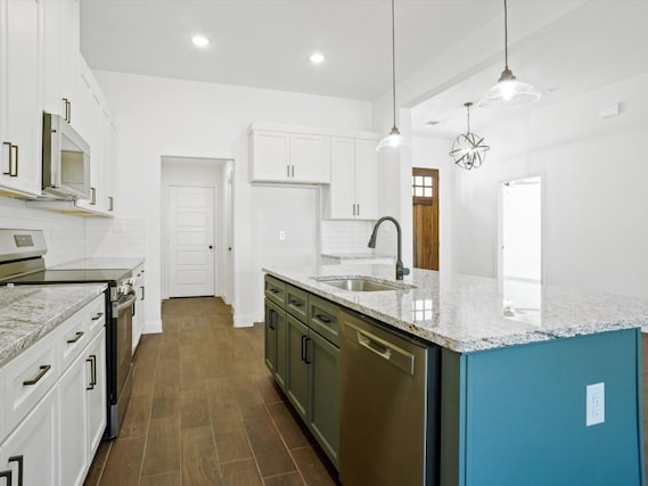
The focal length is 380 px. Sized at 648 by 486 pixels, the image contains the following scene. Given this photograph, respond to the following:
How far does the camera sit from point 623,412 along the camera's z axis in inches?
48.4

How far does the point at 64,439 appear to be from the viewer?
4.31ft

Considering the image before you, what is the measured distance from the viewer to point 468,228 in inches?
283

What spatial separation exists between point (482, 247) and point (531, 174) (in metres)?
1.57

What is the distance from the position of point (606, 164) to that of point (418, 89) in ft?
8.50

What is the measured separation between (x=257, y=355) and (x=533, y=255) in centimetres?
553

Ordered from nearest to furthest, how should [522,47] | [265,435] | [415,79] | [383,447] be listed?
1. [383,447]
2. [265,435]
3. [522,47]
4. [415,79]

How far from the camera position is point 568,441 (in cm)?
113

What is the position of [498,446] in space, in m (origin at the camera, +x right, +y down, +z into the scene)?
(0.47, 0.55, 1.03)

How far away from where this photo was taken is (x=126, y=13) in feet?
10.2

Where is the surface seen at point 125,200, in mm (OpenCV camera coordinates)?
(-2266, -481, 4223)

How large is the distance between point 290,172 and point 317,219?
0.86 m

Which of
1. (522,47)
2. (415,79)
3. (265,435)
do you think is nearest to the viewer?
(265,435)

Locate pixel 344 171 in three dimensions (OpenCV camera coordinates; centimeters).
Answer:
(26, -93, 492)

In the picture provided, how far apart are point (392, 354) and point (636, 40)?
4.32 metres

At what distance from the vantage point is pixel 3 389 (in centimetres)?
88

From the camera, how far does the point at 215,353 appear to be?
3646mm

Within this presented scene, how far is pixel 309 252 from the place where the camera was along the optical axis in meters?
5.19

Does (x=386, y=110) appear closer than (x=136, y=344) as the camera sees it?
No

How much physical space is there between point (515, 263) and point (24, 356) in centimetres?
740

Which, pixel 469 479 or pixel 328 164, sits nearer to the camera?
pixel 469 479

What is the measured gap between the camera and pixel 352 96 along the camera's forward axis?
5.18 m

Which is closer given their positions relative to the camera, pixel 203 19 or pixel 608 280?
pixel 203 19
